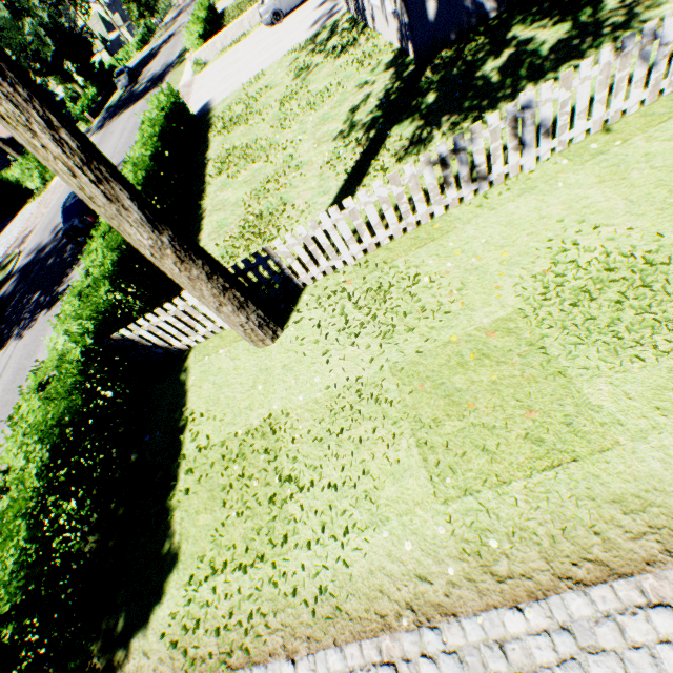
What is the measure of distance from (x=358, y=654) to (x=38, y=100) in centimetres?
658

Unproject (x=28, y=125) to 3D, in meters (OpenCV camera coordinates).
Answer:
(-3.13, -2.15, 3.43)

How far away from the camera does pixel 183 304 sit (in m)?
6.60

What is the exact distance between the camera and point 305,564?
13.9 feet

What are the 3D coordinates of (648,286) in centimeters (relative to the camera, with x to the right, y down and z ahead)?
(376, -60, 406)

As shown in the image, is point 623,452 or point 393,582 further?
point 393,582

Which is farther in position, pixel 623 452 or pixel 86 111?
pixel 86 111

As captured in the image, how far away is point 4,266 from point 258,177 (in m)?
20.0

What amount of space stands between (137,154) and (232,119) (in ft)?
16.4

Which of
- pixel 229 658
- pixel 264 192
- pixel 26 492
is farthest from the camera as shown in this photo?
pixel 264 192

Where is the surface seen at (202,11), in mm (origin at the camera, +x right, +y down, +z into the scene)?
(-11934, -28970, 29953)

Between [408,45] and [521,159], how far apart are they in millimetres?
7286

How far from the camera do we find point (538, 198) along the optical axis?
5500 mm

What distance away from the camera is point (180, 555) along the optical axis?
5.09 meters

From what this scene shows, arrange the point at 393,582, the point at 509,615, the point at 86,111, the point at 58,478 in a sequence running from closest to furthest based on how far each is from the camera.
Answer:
the point at 509,615 → the point at 393,582 → the point at 58,478 → the point at 86,111

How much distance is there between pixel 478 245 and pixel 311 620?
5716 mm

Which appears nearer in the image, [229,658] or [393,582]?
[393,582]

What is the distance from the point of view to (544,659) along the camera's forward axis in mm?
2955

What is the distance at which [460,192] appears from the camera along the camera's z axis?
597 centimetres

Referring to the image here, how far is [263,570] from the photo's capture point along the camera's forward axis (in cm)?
443

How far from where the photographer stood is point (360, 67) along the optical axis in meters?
11.7

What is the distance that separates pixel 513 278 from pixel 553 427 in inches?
87.7

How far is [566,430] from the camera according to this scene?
12.3ft
